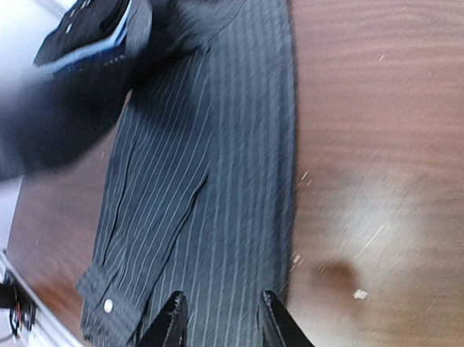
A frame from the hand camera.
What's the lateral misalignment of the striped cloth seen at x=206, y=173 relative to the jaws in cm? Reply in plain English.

Looks like 1.4 centimeters to the left.

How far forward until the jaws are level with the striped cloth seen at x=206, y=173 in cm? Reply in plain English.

Looks like 17.8 centimeters.

